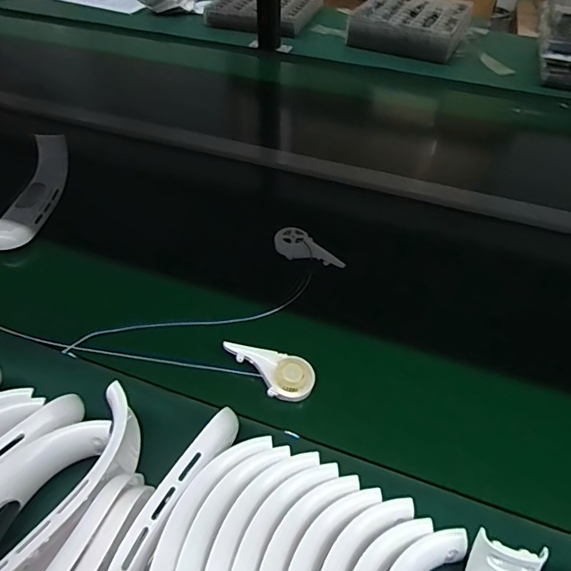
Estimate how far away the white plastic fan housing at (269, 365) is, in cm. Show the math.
Endpoints: (224, 349), (315, 371)
Actual size: about 9.1 cm
Apparent size = sqrt((315 - 224)^2 + (371 - 349)^2) = 94 px
Focal length: about 460 px
Distance = focal length * actual size / apparent size = 460 * 9.1 / 94 = 44.5 cm
